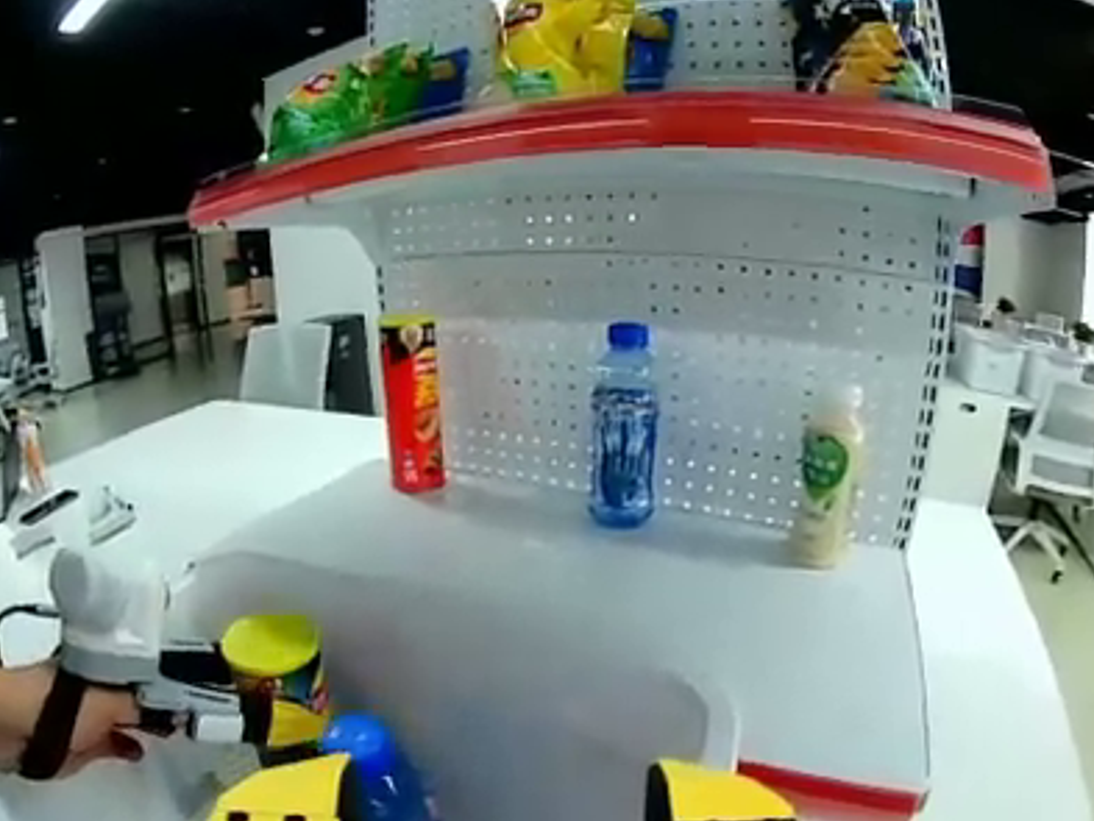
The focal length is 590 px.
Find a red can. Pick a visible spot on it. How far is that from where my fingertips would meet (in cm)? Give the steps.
Where the fingertips would meet: at (558, 721), depth ~ 12.8 cm
Red can: at (413, 402), depth ~ 67.0 cm
Forward = object depth - fingertip depth = 67.0 - 12.8 = 54.2 cm
Right of the fingertips ~ -12.3 cm
Down from the fingertips ~ -14.8 cm
Distance = sqrt(forward**2 + right**2 + down**2) = sqrt(54.2**2 + (-12.3)**2 + (-14.8)**2) = 57.5 cm
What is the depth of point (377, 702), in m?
0.41
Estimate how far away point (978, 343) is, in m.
1.77
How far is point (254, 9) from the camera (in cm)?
216.2
